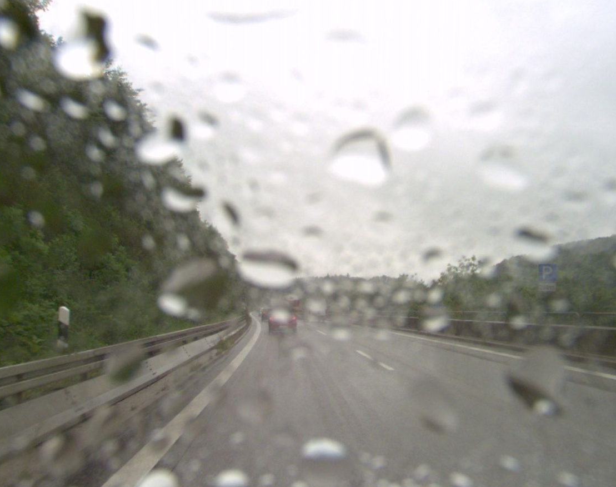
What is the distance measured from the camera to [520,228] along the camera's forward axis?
17.6 m

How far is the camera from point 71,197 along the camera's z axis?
23.5 meters

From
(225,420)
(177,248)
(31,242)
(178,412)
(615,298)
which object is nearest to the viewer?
(225,420)

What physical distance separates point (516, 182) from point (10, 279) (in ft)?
49.9

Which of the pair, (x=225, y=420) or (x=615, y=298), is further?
(x=615, y=298)

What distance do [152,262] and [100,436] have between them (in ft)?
102

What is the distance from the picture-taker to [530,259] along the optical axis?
59.9ft

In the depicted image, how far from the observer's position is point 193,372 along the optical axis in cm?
1214

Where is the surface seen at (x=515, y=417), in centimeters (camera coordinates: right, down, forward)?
(278, 232, 713)

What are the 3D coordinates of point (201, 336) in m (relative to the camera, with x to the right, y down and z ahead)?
(-3.86, 3.36, 19.11)

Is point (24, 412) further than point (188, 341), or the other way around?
point (188, 341)

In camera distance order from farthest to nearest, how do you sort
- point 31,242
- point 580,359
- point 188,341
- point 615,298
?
point 615,298, point 188,341, point 31,242, point 580,359

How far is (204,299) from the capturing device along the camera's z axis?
136ft

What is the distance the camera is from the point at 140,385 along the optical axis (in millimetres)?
9186

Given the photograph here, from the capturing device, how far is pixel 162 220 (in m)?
53.3

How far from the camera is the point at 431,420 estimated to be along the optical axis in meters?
7.02

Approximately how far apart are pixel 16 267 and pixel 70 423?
6706mm

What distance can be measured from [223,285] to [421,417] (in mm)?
59335

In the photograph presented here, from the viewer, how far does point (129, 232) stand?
3606cm

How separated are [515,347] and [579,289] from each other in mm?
11145

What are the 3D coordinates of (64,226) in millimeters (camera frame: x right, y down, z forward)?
(-9061, -565, 19807)

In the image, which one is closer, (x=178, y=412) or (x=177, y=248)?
(x=178, y=412)

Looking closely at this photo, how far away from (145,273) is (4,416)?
28.1m
